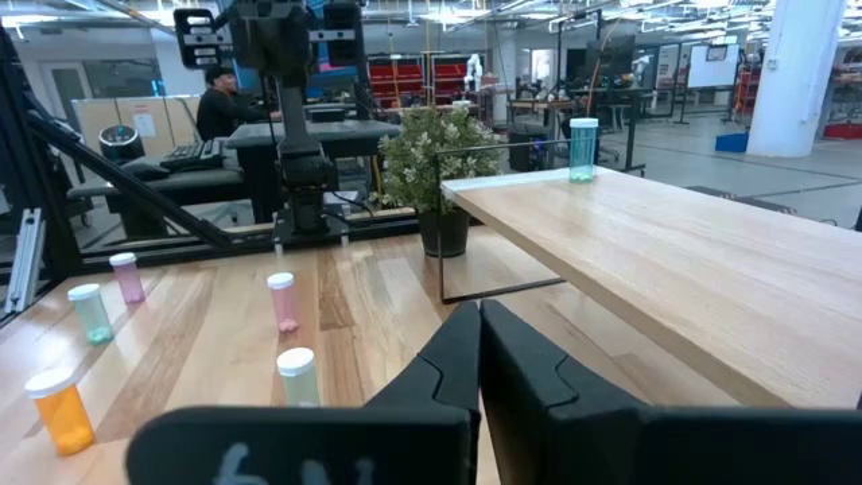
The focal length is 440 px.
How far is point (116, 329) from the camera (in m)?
0.506
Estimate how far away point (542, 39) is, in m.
4.024
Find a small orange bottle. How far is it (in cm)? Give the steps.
Location: (51, 390)
Edges: (46, 371), (73, 452)
Size in pixels = √((73 − 46)² + (452 − 371)²) = 85 px
Actual size ≈ 6.5 cm
Distance from the camera = focal length × actual size ÷ size in pixels = 440 × 6.5 ÷ 85 = 33.6 cm
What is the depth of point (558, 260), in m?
0.263
